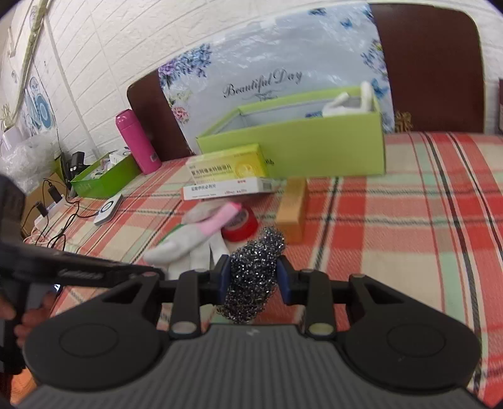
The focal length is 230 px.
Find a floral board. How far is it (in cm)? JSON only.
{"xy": [267, 63], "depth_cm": 38.7}
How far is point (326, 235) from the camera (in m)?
0.24
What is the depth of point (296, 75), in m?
0.38
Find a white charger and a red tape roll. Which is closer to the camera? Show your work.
White charger: at (108, 209), depth ≈ 45.9 cm
Red tape roll: at (240, 225), depth ≈ 27.2 cm
Depths: 27.2 < 45.9
Closer to the camera: red tape roll
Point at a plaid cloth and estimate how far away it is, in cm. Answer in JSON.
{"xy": [409, 220], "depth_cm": 21.3}
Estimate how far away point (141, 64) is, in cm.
50.3
